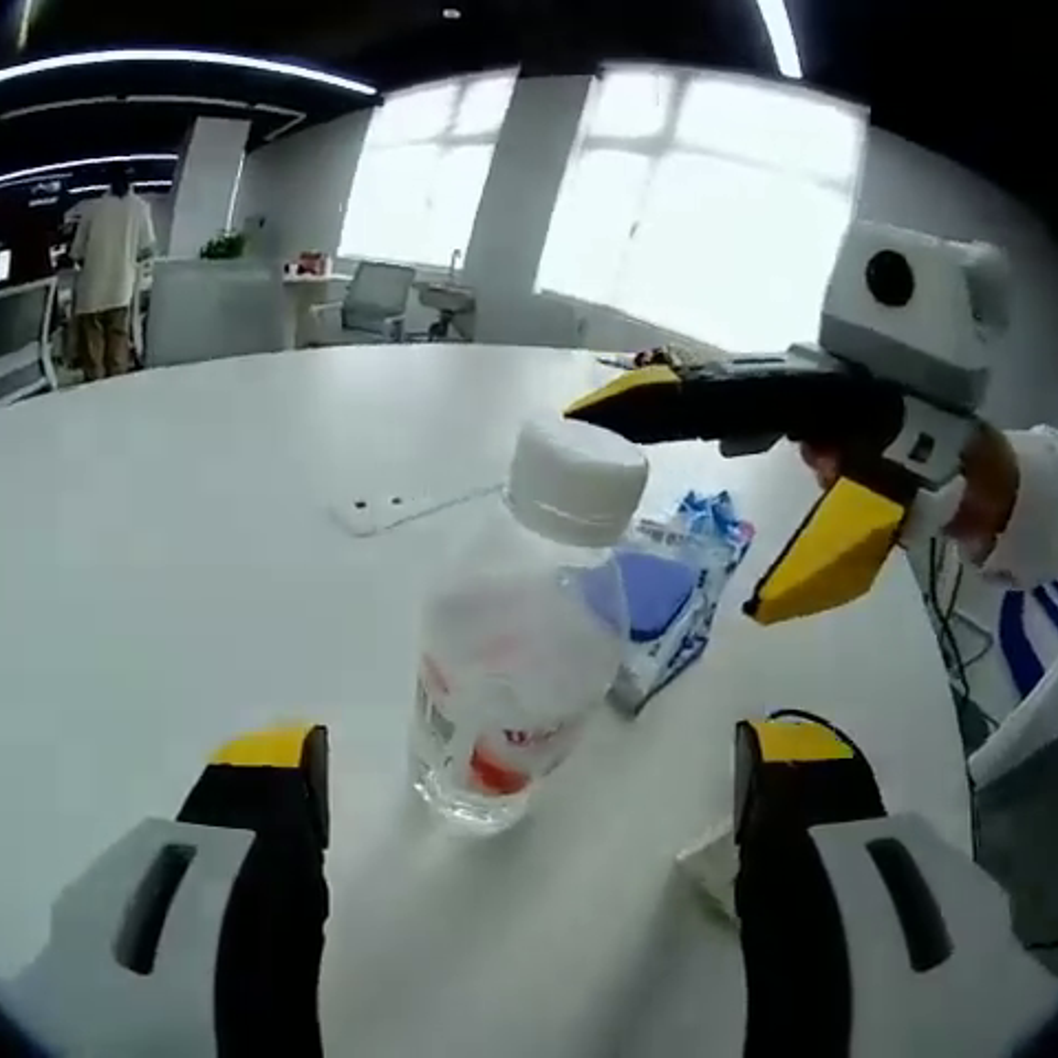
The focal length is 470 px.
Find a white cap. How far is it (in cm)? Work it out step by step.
Position in the image: (578, 474)
Endpoints: (512, 462), (637, 503)
Size in pixels = √((637 − 512)² + (503 − 462)²) = 132 px
True size ≈ 3.0 cm
Distance = focal length × true size / size in pixels = 470 × 3.0 / 132 = 10.7 cm
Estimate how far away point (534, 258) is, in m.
2.626
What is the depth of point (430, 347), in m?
1.058
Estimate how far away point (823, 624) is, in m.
0.404
